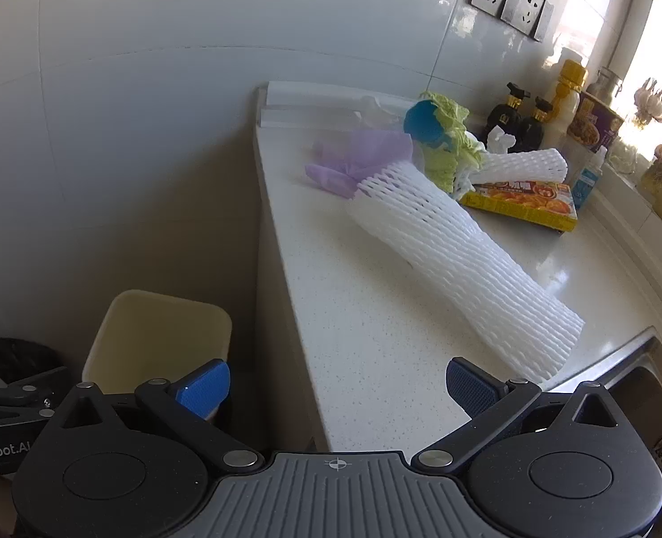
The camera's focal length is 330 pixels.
### Which of pixel (217, 137) and pixel (251, 228) is the camera farther from?
pixel (251, 228)

### If I'm looking through this camera, how far away is pixel (392, 325)? Give it in centimeters. Just the number.
22.6

### What's the as-the-crow-flies distance from pixel (392, 325) to pixel (62, 155)? Give it in centimeters. Just the number.
50.5

### What's the distance from my viewpoint to pixel (159, 254)? Give it in centimeters. Just the number.
54.8

